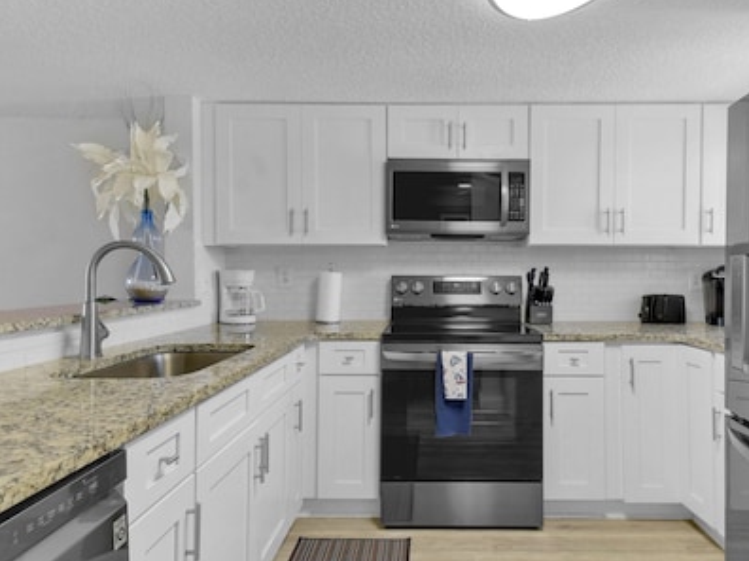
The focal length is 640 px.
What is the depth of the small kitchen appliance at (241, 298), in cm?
328.9
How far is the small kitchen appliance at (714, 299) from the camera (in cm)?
353.3
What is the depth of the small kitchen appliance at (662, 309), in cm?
362.1
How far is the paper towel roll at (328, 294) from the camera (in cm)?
358.2
